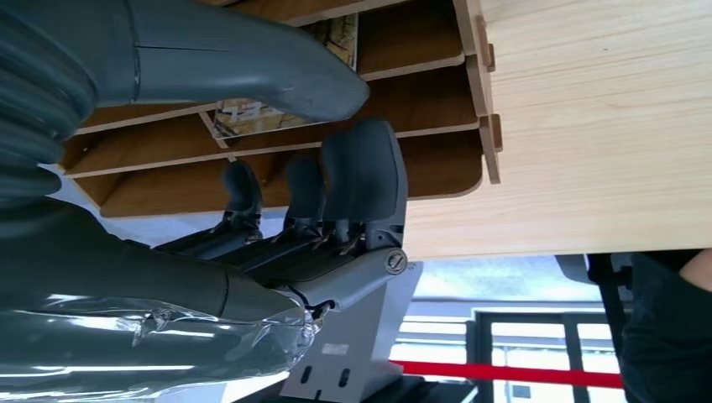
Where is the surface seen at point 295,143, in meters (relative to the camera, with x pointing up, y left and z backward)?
(0.027, 0.029, -0.180)

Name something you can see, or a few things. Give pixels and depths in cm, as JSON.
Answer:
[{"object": "card", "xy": [252, 117], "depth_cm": 16.5}]

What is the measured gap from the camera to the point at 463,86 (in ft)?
0.61

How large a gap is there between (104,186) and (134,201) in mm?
25

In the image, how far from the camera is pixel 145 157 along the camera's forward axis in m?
0.20

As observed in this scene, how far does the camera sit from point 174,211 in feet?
0.71

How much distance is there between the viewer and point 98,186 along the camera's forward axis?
9.10 inches

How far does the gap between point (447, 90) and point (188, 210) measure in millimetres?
156

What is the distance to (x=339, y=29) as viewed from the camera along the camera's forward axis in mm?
164

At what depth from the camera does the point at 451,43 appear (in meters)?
0.16

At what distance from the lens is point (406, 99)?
19.0 cm

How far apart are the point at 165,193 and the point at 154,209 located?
0.01 metres

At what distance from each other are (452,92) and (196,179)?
0.505ft

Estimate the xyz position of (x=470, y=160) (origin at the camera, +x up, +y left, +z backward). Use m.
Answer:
(0.021, -0.062, -0.202)

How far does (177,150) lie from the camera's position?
0.656 feet
